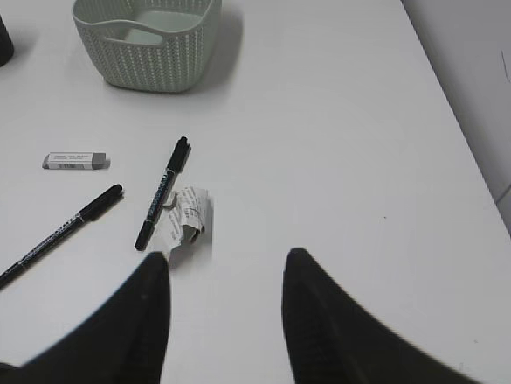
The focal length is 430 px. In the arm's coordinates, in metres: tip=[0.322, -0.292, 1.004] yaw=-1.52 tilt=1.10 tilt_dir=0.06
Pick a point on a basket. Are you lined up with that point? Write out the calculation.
Basket: pixel (150, 45)
Where the gripper would land if lowered vertically: below the image
Error right in the image: about -0.078 m
Error up in the image: about 0.345 m
Image right, in the arm's axes = (cos(yaw), sin(yaw)) = (cos(-1.52), sin(-1.52)) = (0.051, -0.999)
Image up, in the arm's axes = (-sin(yaw), cos(yaw)) = (0.999, 0.051)
Move = error right * image right + error up * image up = -0.078 * (0.051, -0.999) + 0.345 * (0.999, 0.051) = (0.341, 0.096) m
New position = tip + move = (0.322, -0.292) + (0.341, 0.096) = (0.663, -0.196) m
Length of the move = sqrt(0.341^2 + 0.096^2) = 0.354 m
Lined up (within 0.02 m)? 0.354 >= 0.02, so no
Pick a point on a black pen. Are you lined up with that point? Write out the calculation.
Black pen: pixel (100, 205)
Where the gripper would land if lowered vertically: below the image
Error right in the image: about -0.119 m
Error up in the image: about 0.190 m
Image right, in the arm's axes = (cos(yaw), sin(yaw)) = (cos(-1.52), sin(-1.52)) = (0.051, -0.999)
Image up, in the arm's axes = (-sin(yaw), cos(yaw)) = (0.999, 0.051)
Move = error right * image right + error up * image up = -0.119 * (0.051, -0.999) + 0.190 * (0.999, 0.051) = (0.184, 0.129) m
New position = tip + move = (0.322, -0.292) + (0.184, 0.129) = (0.506, -0.163) m
Length of the move = sqrt(0.184^2 + 0.129^2) = 0.225 m
Lined up (within 0.02 m)? 0.225 >= 0.02, so no
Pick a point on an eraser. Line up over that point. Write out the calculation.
Eraser: pixel (55, 161)
Where the gripper would land if lowered vertically: below the image
Error right in the image: about -0.173 m
Error up in the image: about 0.244 m
Image right, in the arm's axes = (cos(yaw), sin(yaw)) = (cos(-1.52), sin(-1.52)) = (0.051, -0.999)
Image up, in the arm's axes = (-sin(yaw), cos(yaw)) = (0.999, 0.051)
Move = error right * image right + error up * image up = -0.173 * (0.051, -0.999) + 0.244 * (0.999, 0.051) = (0.235, 0.185) m
New position = tip + move = (0.322, -0.292) + (0.235, 0.185) = (0.557, -0.107) m
Length of the move = sqrt(0.235^2 + 0.185^2) = 0.299 m
Lined up before moving (within 0.02 m)? 0.299 >= 0.02, so no
